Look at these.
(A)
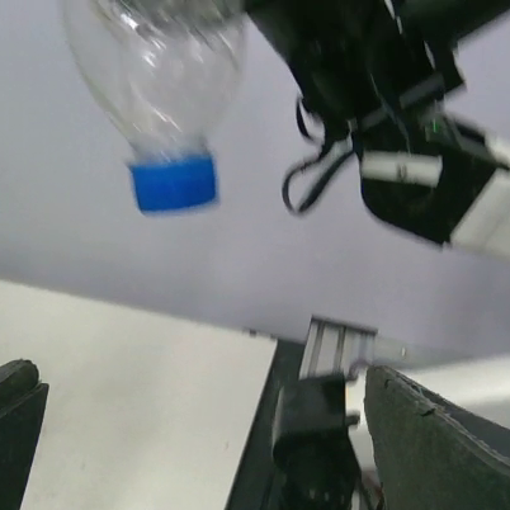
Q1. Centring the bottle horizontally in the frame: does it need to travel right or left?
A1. Right

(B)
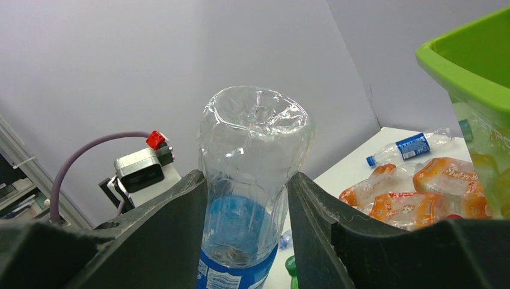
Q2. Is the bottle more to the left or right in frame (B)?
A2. Right

